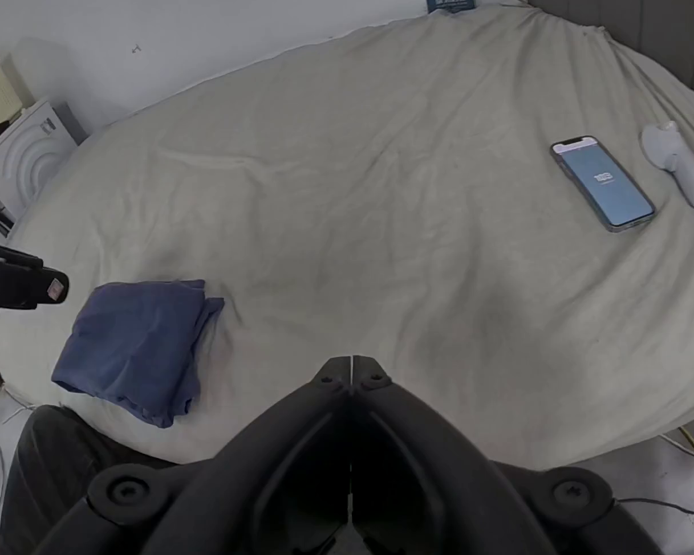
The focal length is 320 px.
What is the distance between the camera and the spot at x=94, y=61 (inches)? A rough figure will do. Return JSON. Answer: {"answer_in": 38}
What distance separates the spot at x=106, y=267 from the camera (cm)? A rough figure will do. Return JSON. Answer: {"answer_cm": 45}
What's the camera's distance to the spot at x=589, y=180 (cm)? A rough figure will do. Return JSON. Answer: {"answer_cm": 28}
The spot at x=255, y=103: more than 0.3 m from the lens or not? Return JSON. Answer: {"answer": true}
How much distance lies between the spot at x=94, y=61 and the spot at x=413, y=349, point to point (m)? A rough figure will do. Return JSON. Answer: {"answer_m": 1.75}
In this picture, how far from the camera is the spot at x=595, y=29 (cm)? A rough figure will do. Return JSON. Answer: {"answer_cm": 40}
